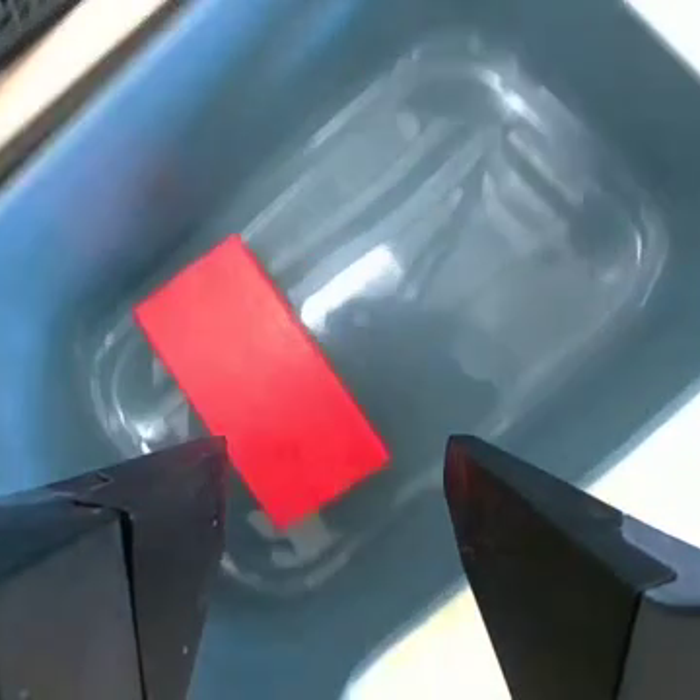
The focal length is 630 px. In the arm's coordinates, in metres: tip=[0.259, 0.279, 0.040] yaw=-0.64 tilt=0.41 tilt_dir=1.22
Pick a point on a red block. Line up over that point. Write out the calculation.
Red block: at (263, 382)
Spot straight below the gripper: (340, 453)
Error right in the picture ≈ -0.016 m
Error up in the picture ≈ 0.014 m
Picture right, in the arm's axes = (cos(yaw), sin(yaw)) = (cos(-0.64), sin(-0.64)) = (0.802, -0.597)
Picture up, in the arm's axes = (-sin(yaw), cos(yaw)) = (0.597, 0.802)
Move = error right × picture right + error up × picture up = -0.016 × (0.802, -0.597) + 0.014 × (0.597, 0.802) = (-0.004, 0.021) m
Goal = tip + move = (0.259, 0.279) + (-0.004, 0.021) = (0.255, 0.300) m
Distance to move = √((-0.004)² + 0.021²) = 0.021 m
Lined up before moving (within 0.02 m)? 0.021 ≥ 0.02, so no
